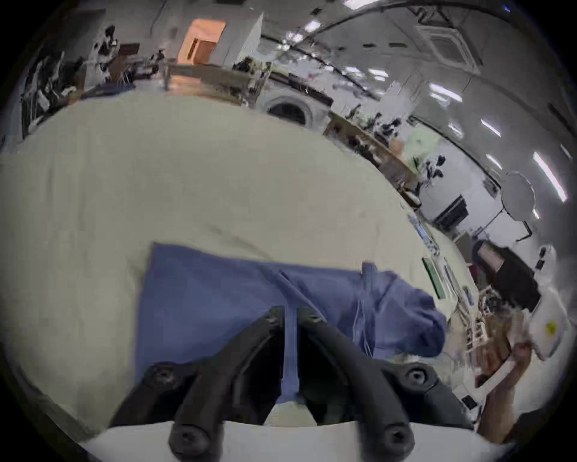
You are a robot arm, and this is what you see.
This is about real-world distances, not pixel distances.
Q: Compute the norm of the vector from pixel (321, 136) to pixel (258, 136).
A: Approximately 58.1 centimeters.
Q: I want to know how far pixel (151, 226) is from the camera.
A: Approximately 15.9 centimeters.
Q: Say how far pixel (178, 305) is from pixel (264, 219).
A: Approximately 16.8 centimeters.
